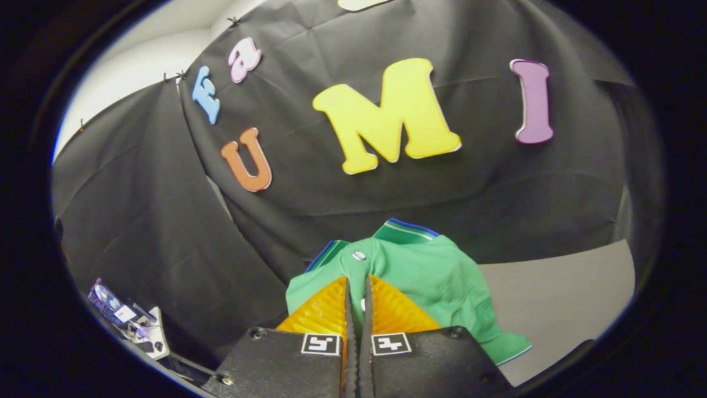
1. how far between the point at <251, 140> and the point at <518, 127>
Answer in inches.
Somewhere around 38.3 inches.
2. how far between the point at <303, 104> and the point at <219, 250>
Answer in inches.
Somewhere around 39.5 inches.
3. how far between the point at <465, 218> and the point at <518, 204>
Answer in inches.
Somewhere around 7.5 inches.
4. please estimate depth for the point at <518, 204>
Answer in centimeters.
50.2 centimeters.
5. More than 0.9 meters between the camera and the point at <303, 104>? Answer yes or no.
no
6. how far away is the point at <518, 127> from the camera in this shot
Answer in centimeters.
It's roughly 39.1 centimeters from the lens.
